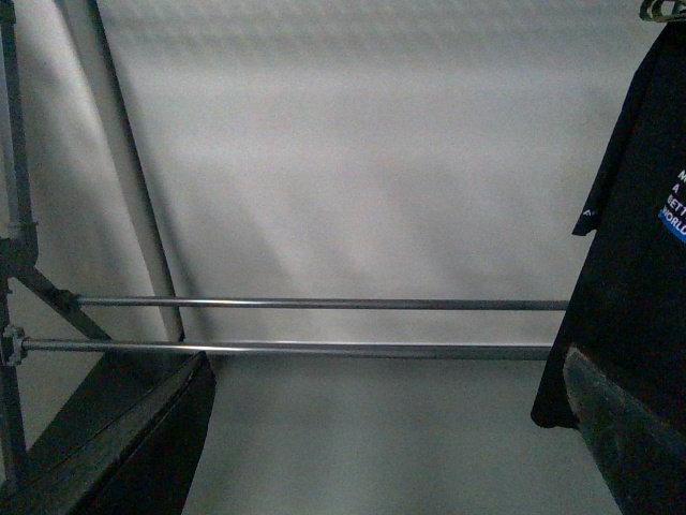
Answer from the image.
Query: Range to the shirt at (632, 237)? A rough figure will do. Reply in plain English. (Use 'unknown' if it's out of view.)
Result: The shirt at (632, 237) sits about 0.70m away.
Query: Is the distance from the camera to pixel (152, 420) greater than the distance to pixel (642, 258)?
Result: Nope.
Query: Give the depth of pixel (616, 411) relative to the camera. A rough figure will do. Reply in plain English.
Result: Roughly 0.08m.
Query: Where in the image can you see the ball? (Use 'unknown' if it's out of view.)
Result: unknown
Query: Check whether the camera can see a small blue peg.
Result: Nope.
